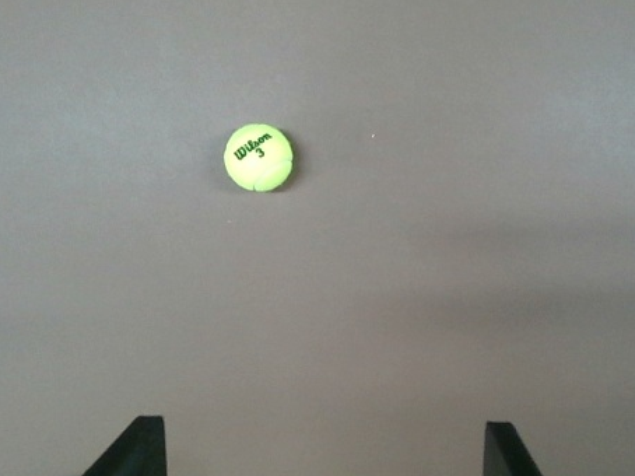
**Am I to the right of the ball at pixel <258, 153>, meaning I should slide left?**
Yes.

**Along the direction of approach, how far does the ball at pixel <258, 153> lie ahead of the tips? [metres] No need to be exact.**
0.38 metres.

